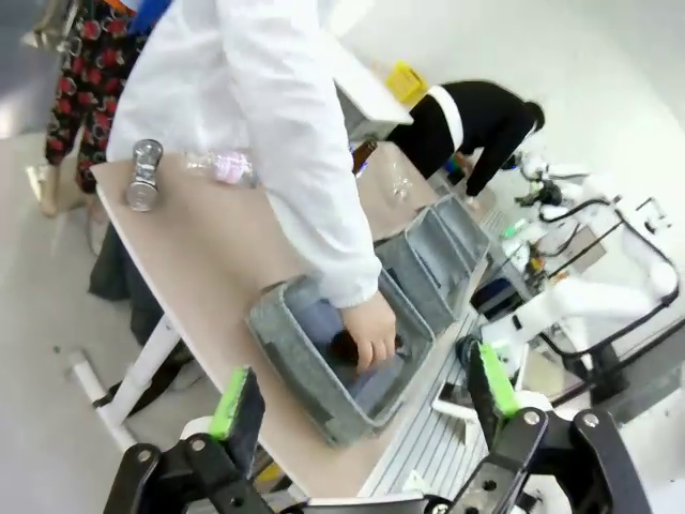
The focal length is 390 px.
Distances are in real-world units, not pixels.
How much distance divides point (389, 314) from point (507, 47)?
383.1cm

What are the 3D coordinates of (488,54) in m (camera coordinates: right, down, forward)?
(1.477, -2.110, 3.342)

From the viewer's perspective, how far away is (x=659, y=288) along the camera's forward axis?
85.8 cm

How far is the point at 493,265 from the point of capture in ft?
7.805

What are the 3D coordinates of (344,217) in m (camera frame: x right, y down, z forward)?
(0.002, -0.054, 0.464)

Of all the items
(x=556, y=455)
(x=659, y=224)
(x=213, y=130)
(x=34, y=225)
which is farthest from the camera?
(x=659, y=224)

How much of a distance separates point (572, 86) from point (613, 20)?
851 millimetres

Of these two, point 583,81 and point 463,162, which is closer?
point 463,162

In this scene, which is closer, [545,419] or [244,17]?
[545,419]

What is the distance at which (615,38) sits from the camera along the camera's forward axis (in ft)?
8.415

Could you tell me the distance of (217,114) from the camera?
64.7cm

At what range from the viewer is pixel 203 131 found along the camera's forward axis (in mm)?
654

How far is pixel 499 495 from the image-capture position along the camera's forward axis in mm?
70

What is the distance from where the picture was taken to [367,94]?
5.663 feet

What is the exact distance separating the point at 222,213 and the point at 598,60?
397.2 cm

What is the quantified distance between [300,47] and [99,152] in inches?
45.53

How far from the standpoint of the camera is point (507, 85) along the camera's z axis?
3.372 metres

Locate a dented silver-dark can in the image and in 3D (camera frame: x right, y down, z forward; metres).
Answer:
(142,175), at (-0.278, -0.122, 0.483)
